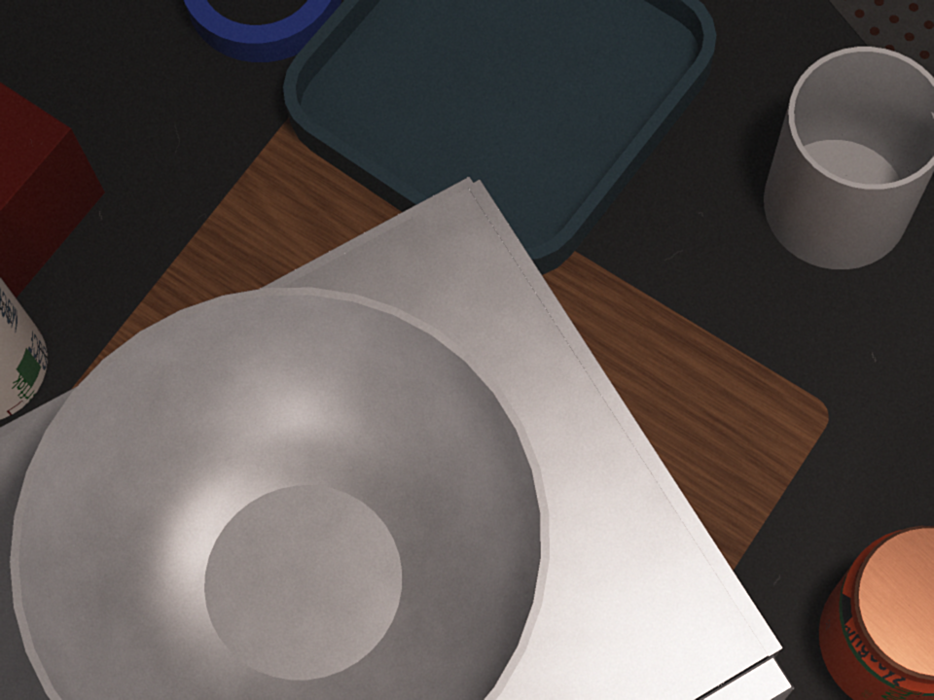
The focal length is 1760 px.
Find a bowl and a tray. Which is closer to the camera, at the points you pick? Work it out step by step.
Bowl: pixel (281, 513), depth: about 67.3 cm
Tray: pixel (501, 101), depth: about 111.4 cm
Depths: 67.3 < 111.4
Closer: bowl
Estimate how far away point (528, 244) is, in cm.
107.9
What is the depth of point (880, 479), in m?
1.02
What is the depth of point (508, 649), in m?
0.60
